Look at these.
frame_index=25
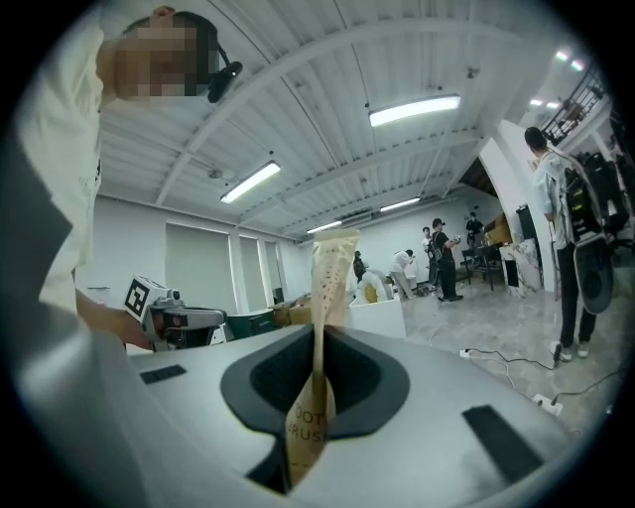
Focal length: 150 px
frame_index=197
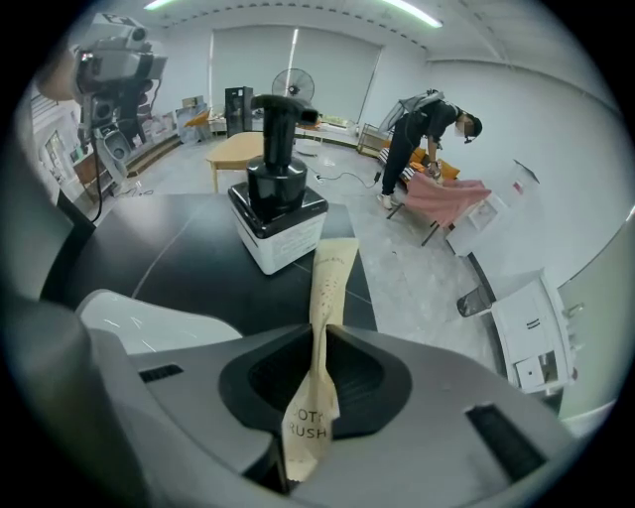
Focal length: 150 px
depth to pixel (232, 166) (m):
1.01
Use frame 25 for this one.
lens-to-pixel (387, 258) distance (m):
4.76
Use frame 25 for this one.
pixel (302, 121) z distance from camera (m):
1.53
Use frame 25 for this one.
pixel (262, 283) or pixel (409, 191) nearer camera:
pixel (409, 191)
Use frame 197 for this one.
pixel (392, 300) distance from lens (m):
1.05
